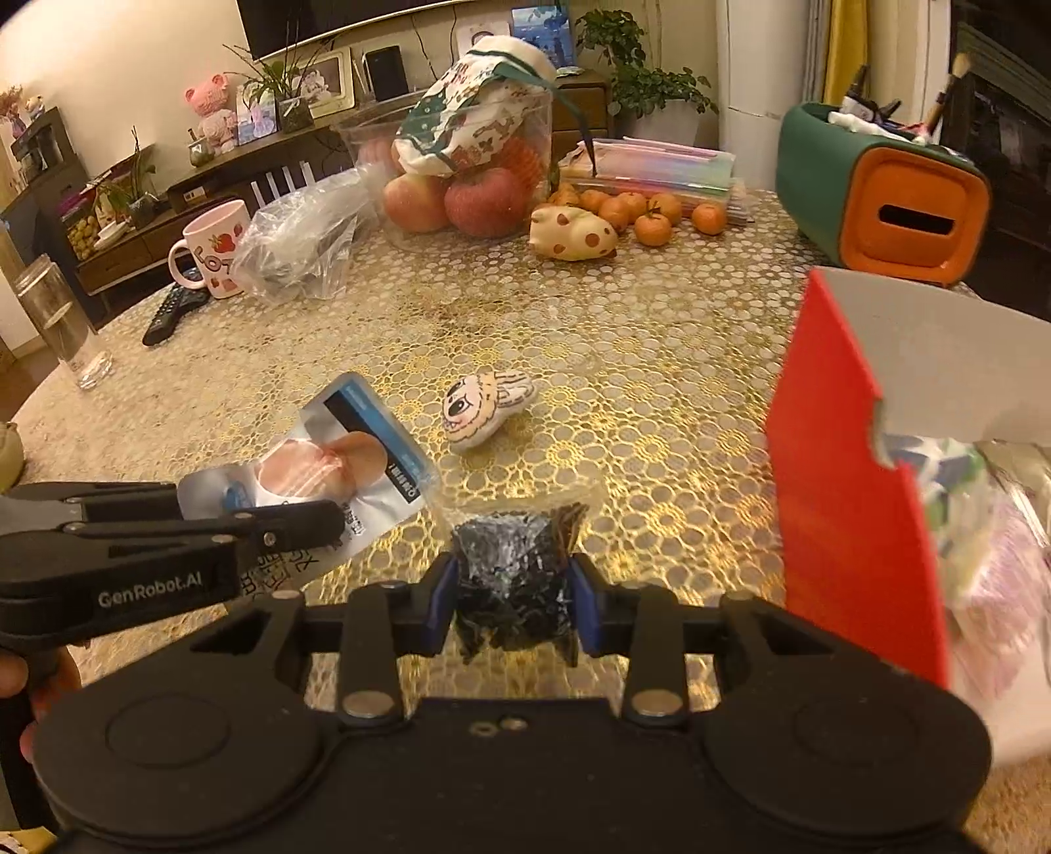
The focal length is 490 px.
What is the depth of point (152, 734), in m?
0.039
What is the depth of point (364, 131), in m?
0.402
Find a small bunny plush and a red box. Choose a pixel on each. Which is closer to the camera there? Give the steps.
Small bunny plush: at (483, 407), depth ≈ 27.0 cm
Red box: at (847, 512), depth ≈ 14.9 cm
Compare the depths: 14.9 < 27.0
Closer: red box
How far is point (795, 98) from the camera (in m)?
1.032
